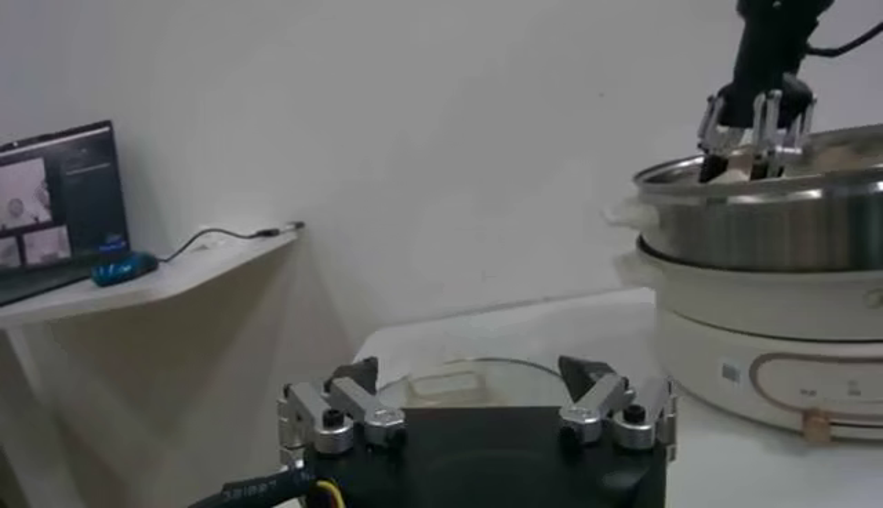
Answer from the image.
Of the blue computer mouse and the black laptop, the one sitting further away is the black laptop.
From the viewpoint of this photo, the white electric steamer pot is 0.35 metres away.
